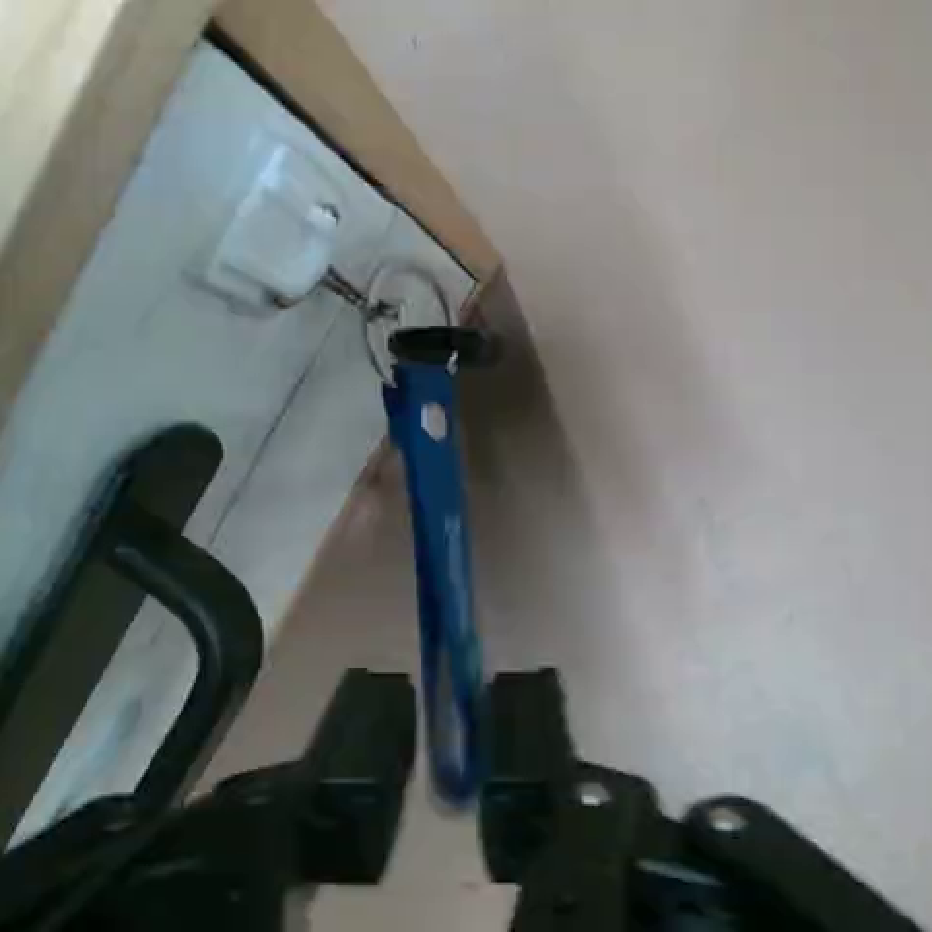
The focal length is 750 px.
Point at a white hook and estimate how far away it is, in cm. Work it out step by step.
Location: (280, 241)
Opposite edges: (248, 306), (315, 168)
Apparent size = sqrt((315 - 248)**2 + (306 - 168)**2) = 153 px
Physical size ~ 2.5 cm
Distance from the camera = focal length * physical size / apparent size = 750 * 2.5 / 153 = 12.3 cm
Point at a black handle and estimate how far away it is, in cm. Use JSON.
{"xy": [164, 585], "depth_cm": 12.8}
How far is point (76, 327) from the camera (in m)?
0.095
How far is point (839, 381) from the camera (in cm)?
26.3
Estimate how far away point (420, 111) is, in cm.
27.9
